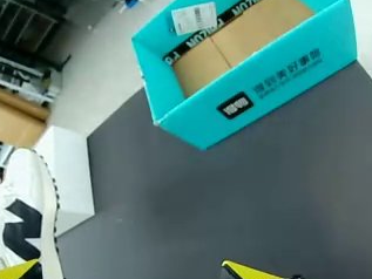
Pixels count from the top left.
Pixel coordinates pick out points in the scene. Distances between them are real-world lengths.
What's the as-the-crow-flies distance from the spot at x=101, y=113 to the spot at x=27, y=5? Round it. Tell me briefly. Estimated: 282 cm.
Estimate the distance that separates the teal shoebox at x=261, y=90 and the held shoe at x=27, y=217. Round it. Tell me briefly. Close to 43 cm.
depth of the spot at x=342, y=149
Round it. Tell me briefly. Roughly 37 cm.
Tell me the distance between the camera and the held shoe at x=27, y=217. Round it. Tell me briefly. It's about 30 cm away.
Which of the teal shoebox at x=261, y=90 and the spot at x=101, y=113 is the camera farther from? Tell me briefly. The spot at x=101, y=113.
Which has the larger depth value, the spot at x=54, y=143 or the spot at x=27, y=110? Tell me briefly. I'd go with the spot at x=27, y=110.
